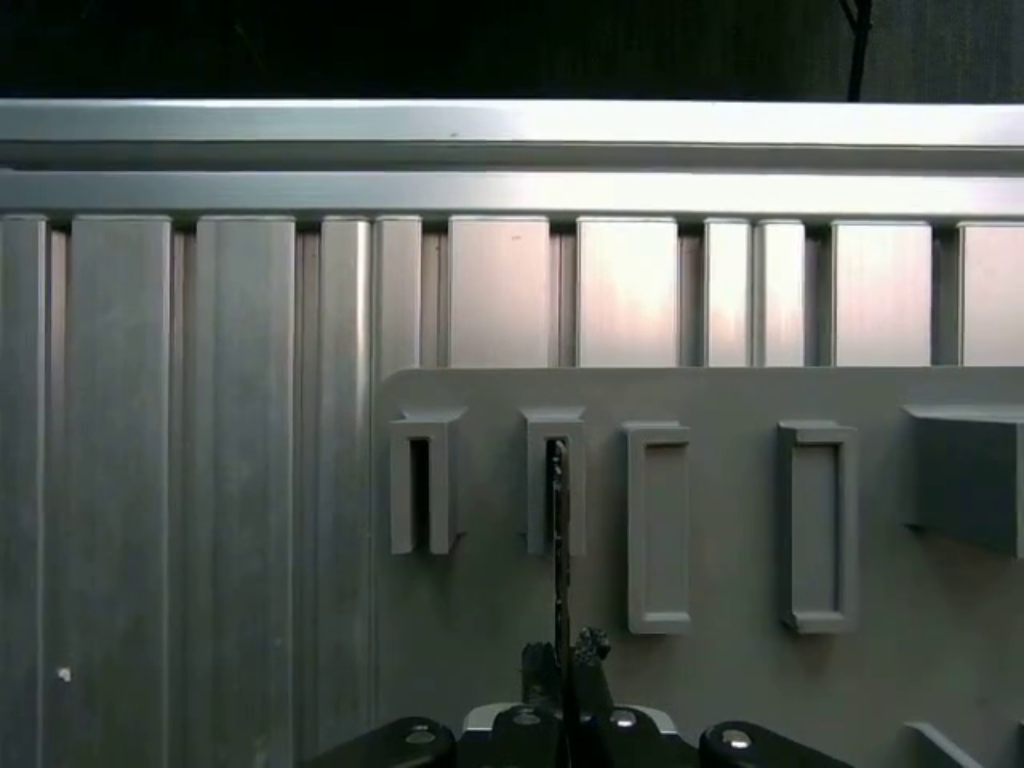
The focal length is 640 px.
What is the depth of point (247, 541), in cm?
19.5
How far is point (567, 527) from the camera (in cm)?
16.9
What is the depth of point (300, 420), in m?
0.196
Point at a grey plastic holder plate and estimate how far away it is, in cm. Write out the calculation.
Pixel: (748, 532)
Edges: (697, 370), (697, 733)
Span in the image = 733 - 370 = 363 px
Physical span ≈ 11.0 cm
Depth = focal length * physical span / span in the image = 640 * 11.0 / 363 = 19.4 cm
